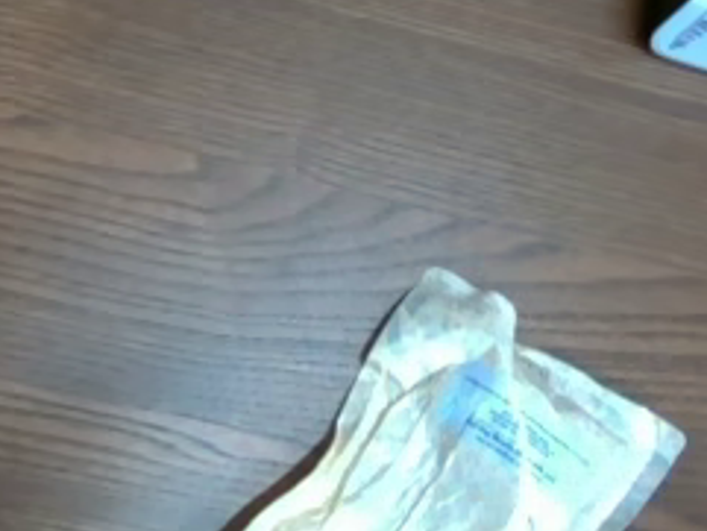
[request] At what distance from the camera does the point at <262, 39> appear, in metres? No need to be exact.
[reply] Roughly 0.47 m
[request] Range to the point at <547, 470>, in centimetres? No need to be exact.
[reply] Roughly 44 cm
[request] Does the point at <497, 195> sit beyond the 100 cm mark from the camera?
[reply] No
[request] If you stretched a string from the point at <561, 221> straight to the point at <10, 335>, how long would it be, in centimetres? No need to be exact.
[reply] Roughly 28 cm
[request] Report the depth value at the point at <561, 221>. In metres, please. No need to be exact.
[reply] Roughly 0.50 m
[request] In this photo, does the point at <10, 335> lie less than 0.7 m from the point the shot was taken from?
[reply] Yes
